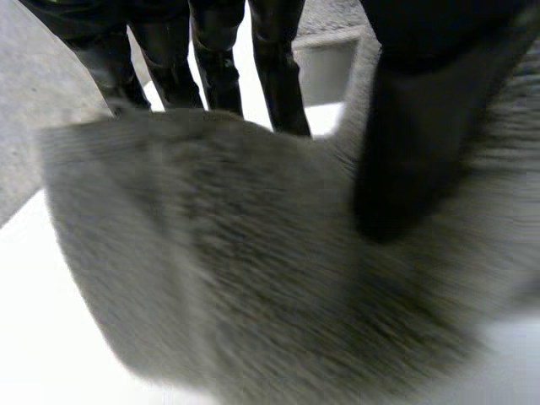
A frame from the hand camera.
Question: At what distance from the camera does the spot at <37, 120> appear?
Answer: Depth: 43.1 centimetres.

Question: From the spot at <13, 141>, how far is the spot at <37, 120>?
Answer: My estimate is 3.9 centimetres.

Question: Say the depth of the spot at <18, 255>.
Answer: Depth: 32.9 centimetres.

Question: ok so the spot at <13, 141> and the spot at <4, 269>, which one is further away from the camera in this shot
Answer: The farther one is the spot at <13, 141>.

